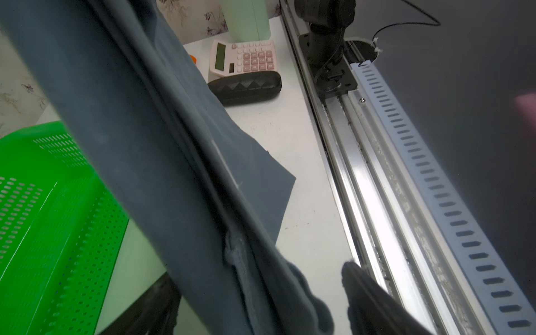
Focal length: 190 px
Measured sideways from the fingers, the position of the green basket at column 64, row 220 is 349 millimeters left.
The along-axis distance from the fingertips to the green basket works out to 189 millimeters.
